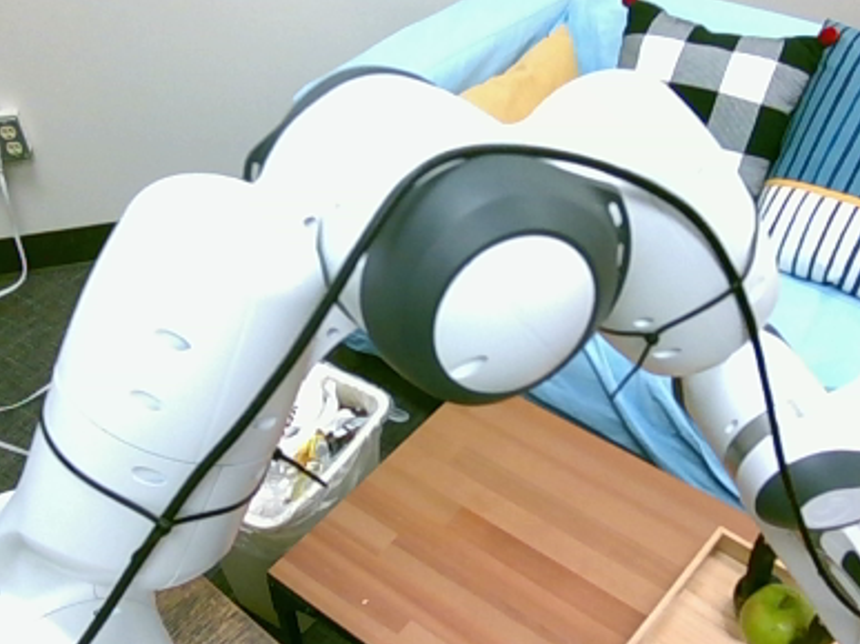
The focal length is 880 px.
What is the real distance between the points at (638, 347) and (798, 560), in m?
0.412
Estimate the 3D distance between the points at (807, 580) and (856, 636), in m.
0.068
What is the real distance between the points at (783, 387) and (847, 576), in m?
0.182
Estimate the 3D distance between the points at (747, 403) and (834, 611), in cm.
22.9
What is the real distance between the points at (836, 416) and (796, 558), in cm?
21.8
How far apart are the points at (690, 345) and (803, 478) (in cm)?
20.3
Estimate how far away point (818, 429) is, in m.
0.627
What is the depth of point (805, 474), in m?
0.620
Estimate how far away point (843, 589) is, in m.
0.747
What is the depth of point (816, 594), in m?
0.778
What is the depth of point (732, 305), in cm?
46.8
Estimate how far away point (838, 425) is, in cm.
62.6
